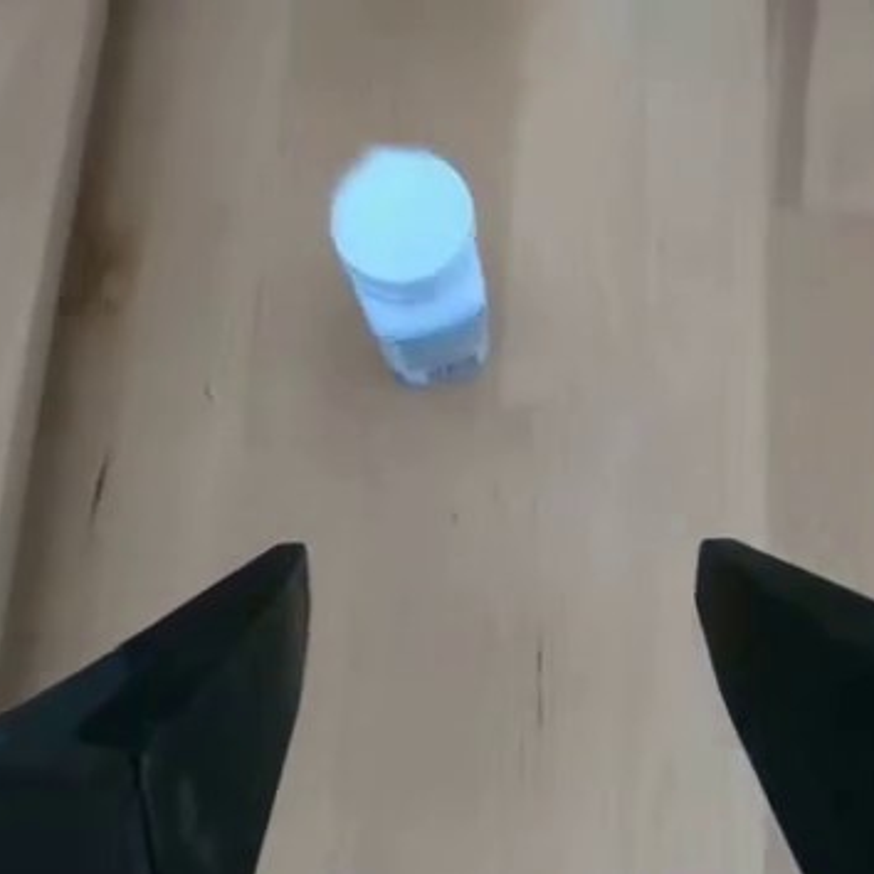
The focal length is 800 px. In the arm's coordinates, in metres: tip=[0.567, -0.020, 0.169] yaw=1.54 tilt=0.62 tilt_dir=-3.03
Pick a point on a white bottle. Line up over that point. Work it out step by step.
White bottle: pixel (413, 258)
Spot straight below the gripper: (514, 613)
Offset right in the picture ≈ -0.024 m
Offset up in the picture ≈ 0.087 m
Picture right, in the arm's axes = (cos(yaw), sin(yaw)) = (cos(1.54), sin(1.54)) = (0.031, 1.000)
Picture up, in the arm's axes = (-sin(yaw), cos(yaw)) = (-1.000, 0.031)
Move = offset right · picture right + offset up · picture up = -0.024 · (0.031, 1.000) + 0.087 · (-1.000, 0.031) = (-0.088, -0.021) m
Target = tip + move = (0.567, -0.020) + (-0.088, -0.021) = (0.479, -0.041) m
Distance to move = √((-0.088)² + (-0.021)²) = 0.090 m
Lined up before moving (within 0.02 m)? 0.090 ≥ 0.02, so no
